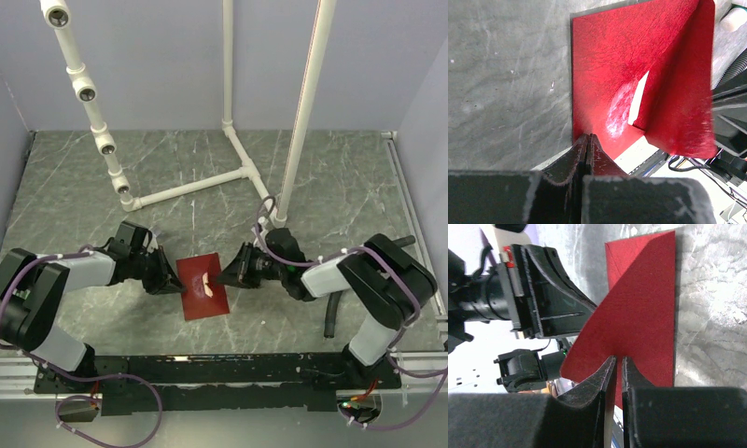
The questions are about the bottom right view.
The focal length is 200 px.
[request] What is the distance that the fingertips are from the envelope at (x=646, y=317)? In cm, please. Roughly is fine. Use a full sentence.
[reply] The envelope at (x=646, y=317) sits 4cm from the gripper's fingertips.
